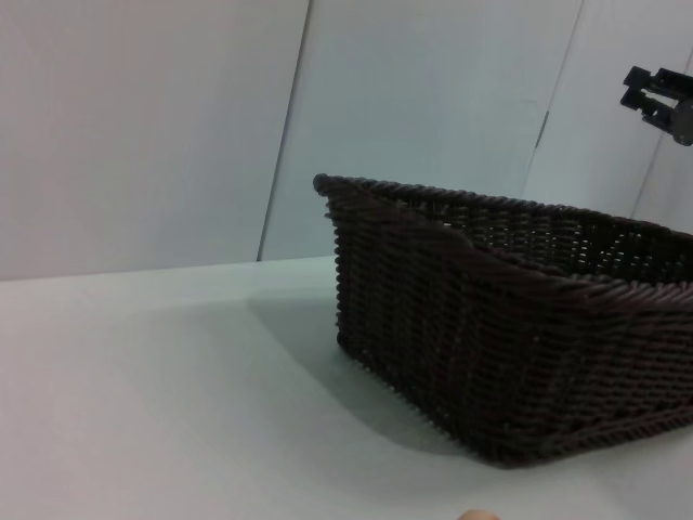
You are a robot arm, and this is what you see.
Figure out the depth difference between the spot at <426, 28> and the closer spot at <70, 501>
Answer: 34.1 cm
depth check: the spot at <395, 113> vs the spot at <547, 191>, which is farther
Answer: the spot at <547, 191>
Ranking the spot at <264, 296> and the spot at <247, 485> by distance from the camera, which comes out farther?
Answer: the spot at <264, 296>
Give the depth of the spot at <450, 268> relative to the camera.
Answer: 40.9 cm
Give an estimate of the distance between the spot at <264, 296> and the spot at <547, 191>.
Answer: 49.2 cm
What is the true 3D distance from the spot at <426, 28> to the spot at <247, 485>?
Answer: 48.6 cm
